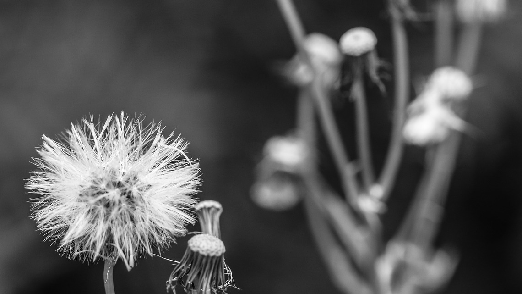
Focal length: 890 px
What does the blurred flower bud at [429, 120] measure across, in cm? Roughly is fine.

I'd say 1 centimetre.

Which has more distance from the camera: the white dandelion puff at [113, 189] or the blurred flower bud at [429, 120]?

The blurred flower bud is further away.

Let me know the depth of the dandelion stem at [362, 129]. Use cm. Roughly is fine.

Depth: 16 centimetres.

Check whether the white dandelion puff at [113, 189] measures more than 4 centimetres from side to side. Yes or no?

no

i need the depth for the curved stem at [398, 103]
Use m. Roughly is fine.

It's about 0.17 metres away.

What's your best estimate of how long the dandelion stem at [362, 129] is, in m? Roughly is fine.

Around 0.02 metres long.

